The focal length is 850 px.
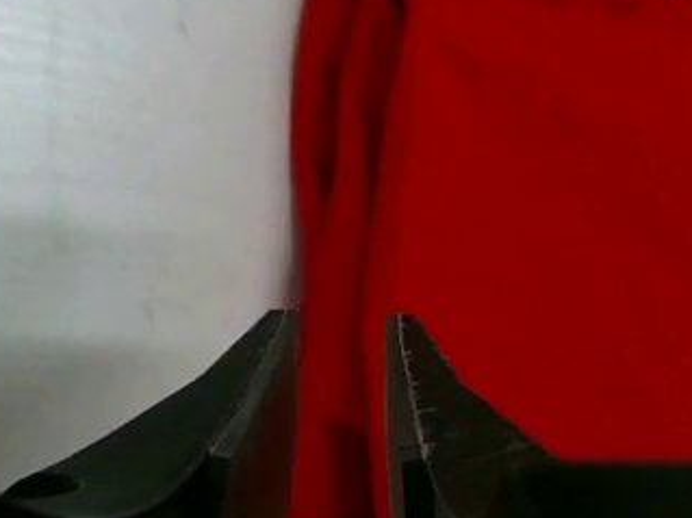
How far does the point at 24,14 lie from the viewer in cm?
19.0

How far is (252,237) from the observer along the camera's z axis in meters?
0.23

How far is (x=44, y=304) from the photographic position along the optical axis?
0.20 m

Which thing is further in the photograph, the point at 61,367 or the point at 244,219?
the point at 244,219

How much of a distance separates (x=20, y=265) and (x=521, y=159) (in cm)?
14.9

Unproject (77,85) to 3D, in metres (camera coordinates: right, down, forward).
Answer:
(-0.063, -0.041, 0.199)

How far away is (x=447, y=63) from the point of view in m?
0.24

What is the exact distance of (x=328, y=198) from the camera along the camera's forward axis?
0.23 meters

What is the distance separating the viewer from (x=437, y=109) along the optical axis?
9.43 inches

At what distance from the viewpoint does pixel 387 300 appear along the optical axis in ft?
0.76

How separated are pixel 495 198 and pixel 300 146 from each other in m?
0.06

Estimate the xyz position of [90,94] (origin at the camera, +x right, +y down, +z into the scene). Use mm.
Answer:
(-60, -39, 201)

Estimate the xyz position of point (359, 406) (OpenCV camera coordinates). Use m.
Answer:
(0.004, 0.040, 0.230)

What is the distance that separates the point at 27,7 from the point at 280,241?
0.290 feet

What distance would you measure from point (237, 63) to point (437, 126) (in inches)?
2.30

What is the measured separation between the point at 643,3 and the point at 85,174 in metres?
0.22

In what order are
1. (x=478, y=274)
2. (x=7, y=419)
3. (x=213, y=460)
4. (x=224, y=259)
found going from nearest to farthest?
(x=213, y=460), (x=7, y=419), (x=224, y=259), (x=478, y=274)

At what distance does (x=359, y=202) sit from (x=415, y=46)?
0.04 meters

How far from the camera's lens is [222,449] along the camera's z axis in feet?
0.29

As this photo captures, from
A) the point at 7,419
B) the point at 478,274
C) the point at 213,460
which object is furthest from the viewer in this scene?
the point at 478,274

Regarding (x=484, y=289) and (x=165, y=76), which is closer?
(x=165, y=76)

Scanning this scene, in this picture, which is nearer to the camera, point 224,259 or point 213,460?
point 213,460

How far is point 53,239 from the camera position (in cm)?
20.0
